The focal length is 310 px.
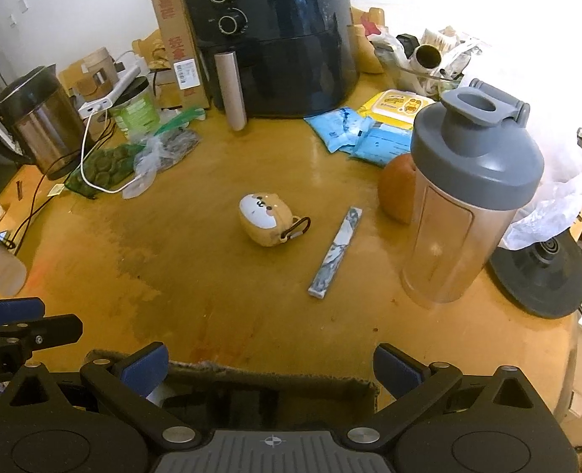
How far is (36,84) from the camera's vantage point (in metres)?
0.443

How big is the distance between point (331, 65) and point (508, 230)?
367 millimetres

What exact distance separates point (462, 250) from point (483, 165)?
3.00 inches

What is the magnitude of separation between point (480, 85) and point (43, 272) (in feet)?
1.945

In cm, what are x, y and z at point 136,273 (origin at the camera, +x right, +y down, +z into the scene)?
(-19.3, 4.3, 35.8)

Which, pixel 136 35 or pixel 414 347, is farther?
pixel 136 35

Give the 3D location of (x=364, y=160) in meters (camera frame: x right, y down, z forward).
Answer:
(0.102, -0.106, 0.423)

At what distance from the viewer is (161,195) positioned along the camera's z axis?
0.446m

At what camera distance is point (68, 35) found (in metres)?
0.895

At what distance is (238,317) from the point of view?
30.2 centimetres

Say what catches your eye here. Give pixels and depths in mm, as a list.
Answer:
- patterned bar (337, 250): 324 mm
- grey-lidded shaker bottle (465, 196): 159 mm
- orange fruit (396, 192): 317 mm
- cardboard box (276, 375): 191 mm
- dog-faced case (265, 221): 323 mm

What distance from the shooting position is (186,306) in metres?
0.318

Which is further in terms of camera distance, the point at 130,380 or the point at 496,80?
the point at 496,80

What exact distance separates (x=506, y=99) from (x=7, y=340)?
29.7cm

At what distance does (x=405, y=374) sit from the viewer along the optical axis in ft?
0.315

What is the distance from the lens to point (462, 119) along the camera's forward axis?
5.40 inches

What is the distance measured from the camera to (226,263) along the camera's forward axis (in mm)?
348

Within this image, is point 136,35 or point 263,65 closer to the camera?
point 263,65
